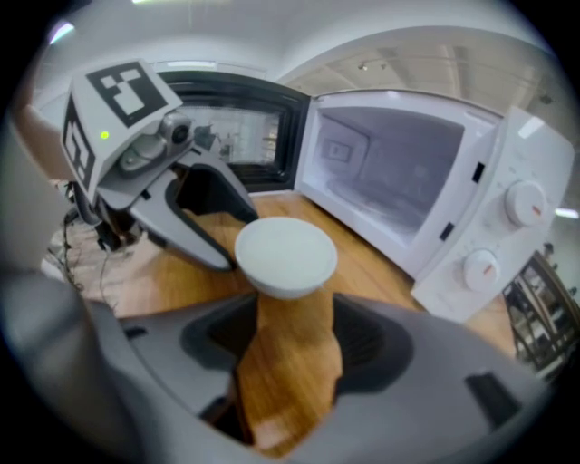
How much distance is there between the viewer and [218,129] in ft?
0.694

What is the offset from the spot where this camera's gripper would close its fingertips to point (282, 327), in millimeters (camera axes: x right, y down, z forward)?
(-3, 40, 4)

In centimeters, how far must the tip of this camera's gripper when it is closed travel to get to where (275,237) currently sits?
5.2

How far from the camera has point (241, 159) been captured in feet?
0.916

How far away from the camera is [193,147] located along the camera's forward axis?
0.115m

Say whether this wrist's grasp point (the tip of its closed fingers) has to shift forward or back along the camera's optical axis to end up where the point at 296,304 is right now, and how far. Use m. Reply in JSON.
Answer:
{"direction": "forward", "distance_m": 0.026}

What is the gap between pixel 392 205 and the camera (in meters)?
0.320

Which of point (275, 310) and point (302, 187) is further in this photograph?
point (302, 187)

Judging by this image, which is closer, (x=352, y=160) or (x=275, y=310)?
(x=275, y=310)

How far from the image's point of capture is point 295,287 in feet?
0.322

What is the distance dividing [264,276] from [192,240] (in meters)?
0.060

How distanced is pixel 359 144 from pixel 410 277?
1.361ft

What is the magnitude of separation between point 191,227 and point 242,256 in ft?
0.153

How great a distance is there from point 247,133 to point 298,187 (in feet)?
0.589

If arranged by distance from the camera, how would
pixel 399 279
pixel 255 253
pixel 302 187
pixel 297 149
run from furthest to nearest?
pixel 302 187 → pixel 297 149 → pixel 399 279 → pixel 255 253

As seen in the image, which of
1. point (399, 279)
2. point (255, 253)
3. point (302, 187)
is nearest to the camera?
point (255, 253)

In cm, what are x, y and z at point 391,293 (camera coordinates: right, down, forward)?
(13.7, 9.0, 15.4)

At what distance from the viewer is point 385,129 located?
25.2cm

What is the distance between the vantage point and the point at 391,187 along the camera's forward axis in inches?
15.12

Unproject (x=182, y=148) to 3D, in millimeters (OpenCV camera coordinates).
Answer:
(-104, -76, 96)

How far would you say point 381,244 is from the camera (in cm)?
19.8

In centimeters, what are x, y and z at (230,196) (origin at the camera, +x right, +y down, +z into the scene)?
(-7.3, -3.8, 14.8)

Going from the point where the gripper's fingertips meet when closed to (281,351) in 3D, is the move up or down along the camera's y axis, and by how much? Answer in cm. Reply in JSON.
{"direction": "down", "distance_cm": 5.2}

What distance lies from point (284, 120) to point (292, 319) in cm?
35.3

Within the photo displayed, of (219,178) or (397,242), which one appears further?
(397,242)

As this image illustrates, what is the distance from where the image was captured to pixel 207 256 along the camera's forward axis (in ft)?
0.295

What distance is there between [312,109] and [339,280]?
34.5 centimetres
